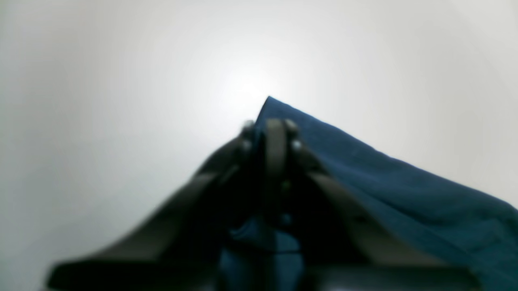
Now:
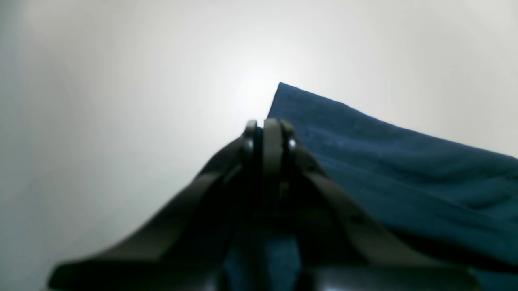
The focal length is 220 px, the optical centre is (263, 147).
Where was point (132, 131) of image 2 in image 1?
[63, 148]
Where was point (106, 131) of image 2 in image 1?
[26, 146]
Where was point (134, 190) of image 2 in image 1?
[54, 230]
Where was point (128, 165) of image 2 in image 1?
[50, 194]
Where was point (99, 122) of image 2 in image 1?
[19, 132]
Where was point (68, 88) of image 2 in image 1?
out of view
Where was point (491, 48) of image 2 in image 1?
[493, 87]
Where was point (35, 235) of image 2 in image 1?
out of view
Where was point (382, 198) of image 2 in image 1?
hidden
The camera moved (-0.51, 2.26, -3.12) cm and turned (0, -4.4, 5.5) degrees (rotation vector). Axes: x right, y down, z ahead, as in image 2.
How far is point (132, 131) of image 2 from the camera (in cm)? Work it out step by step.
Match in image 1: (63, 148)
Lens distortion: small
With the camera's turn undone = (63, 148) rotated by (0, 4.4, -5.5) degrees = (93, 165)
Parallax in x = 93 - 132 = -39 px
Pixels from centre = 93 - 263 = -170 px
Depth = (focal length × move right - pixels from centre × move ahead) / parallax = (220 × (-0.51) - (-170) × (-3.12)) / (-39) = (-112.2 - 530.4) / (-39) = -642.6 / (-39) = 16.5 cm
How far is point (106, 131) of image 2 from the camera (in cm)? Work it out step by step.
Match in image 1: (26, 146)
Lens distortion: too large to triangulate
Estimated depth ≈ 15.6 cm
